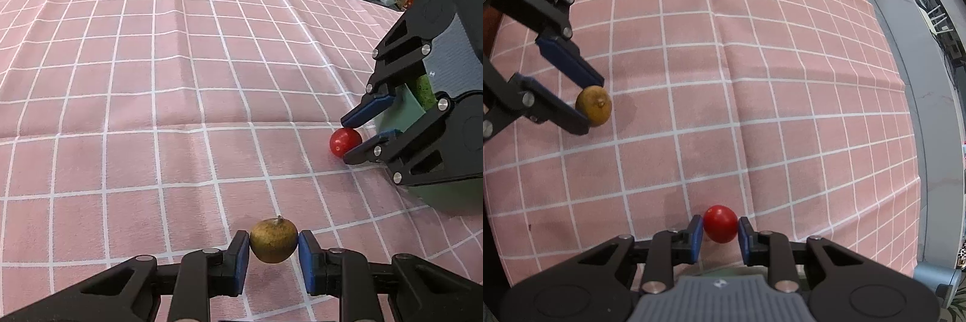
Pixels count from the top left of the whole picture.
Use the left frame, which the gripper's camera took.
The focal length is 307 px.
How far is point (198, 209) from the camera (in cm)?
19.4
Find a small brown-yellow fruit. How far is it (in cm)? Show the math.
Location: (274, 240)
Endpoints: (268, 218), (281, 262)
Apparent size = sqrt((281 - 268)^2 + (262 - 218)^2) = 46 px
Physical size ≈ 2.5 cm
Distance from the camera = focal length * physical size / apparent size = 307 * 2.5 / 46 = 16.7 cm
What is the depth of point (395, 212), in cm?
24.6
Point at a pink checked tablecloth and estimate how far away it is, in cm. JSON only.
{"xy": [111, 96], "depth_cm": 22.4}
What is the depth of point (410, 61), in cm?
17.8
